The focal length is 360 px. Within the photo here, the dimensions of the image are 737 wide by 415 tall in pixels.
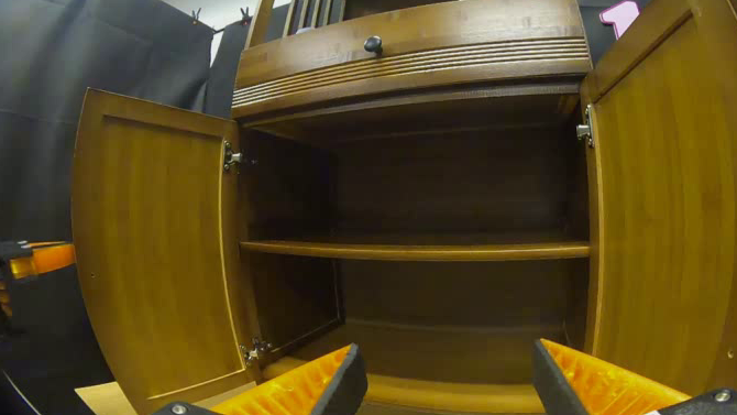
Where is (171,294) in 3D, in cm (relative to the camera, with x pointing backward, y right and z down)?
(-48.4, -31.9, 15.7)

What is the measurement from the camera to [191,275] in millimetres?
518

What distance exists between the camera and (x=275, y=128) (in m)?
0.627

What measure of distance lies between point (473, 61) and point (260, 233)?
1.637ft

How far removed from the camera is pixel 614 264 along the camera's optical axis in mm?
304

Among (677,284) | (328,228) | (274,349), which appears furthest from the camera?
(328,228)

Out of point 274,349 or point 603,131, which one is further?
point 274,349

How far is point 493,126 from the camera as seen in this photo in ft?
2.211

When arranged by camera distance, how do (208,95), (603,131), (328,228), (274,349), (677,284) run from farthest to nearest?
(208,95), (328,228), (274,349), (603,131), (677,284)

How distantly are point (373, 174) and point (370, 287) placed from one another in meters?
0.325

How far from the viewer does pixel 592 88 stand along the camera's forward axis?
322 mm

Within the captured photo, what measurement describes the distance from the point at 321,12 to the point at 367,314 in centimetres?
98.0

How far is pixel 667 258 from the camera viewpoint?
18.9cm

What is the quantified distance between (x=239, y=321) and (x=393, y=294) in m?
0.408

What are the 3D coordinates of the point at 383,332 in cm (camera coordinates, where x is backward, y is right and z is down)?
(-80.3, 2.5, 34.2)

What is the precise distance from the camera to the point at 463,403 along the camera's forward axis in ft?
1.556

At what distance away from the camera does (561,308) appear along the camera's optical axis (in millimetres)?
692

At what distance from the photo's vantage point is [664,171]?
189 millimetres

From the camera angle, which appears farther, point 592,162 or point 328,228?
point 328,228

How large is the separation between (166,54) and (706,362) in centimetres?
155.7

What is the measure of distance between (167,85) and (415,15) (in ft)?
3.436

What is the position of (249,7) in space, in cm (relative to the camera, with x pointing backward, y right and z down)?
(-140.5, -64.3, -107.3)

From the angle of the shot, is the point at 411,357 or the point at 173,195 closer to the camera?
the point at 173,195
